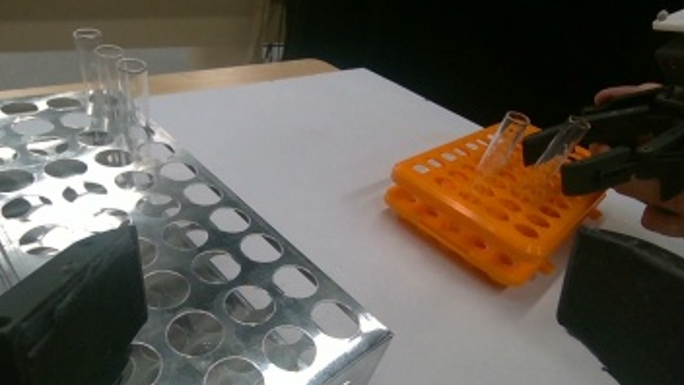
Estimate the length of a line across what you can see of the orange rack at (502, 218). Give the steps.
Physical size ≈ 12.6 cm
Opposite edges: (422, 153), (560, 244)
Apparent size = √((560 − 422)² + (244 − 153)²) = 165 px
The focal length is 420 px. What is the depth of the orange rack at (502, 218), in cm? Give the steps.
Depth = focal length × physical size ÷ apparent size = 420 × 12.6 ÷ 165 = 32.1 cm
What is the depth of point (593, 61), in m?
0.93
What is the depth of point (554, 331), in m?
0.29
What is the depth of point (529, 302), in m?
0.31
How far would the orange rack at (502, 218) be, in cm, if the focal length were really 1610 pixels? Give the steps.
Depth = focal length × physical size ÷ apparent size = 1610 × 12.6 ÷ 165 = 122.9 cm
